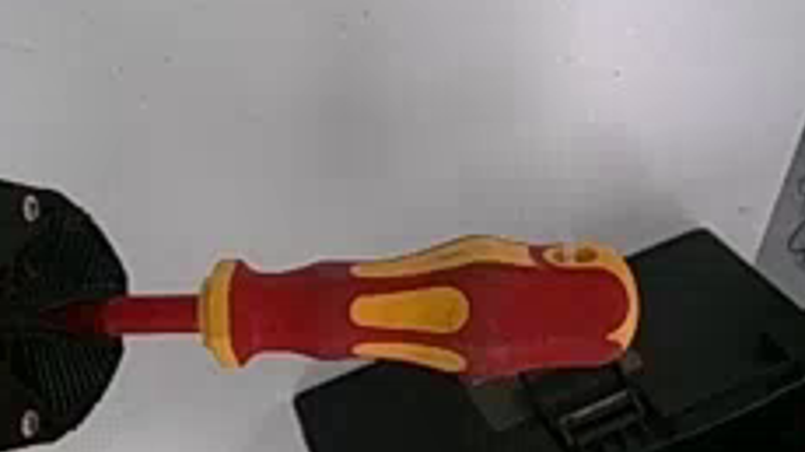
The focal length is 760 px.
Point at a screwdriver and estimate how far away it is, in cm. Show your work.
Location: (481, 310)
Opposite edges: (71, 308), (638, 308)
Size in the image = 638 - 71 = 567 px
Physical size ~ 12.9 cm
Depth = focal length * physical size / size in the image = 760 * 12.9 / 567 = 17.3 cm
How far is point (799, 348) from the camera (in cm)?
46.7
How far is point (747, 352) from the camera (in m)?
0.48
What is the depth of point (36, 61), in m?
0.30
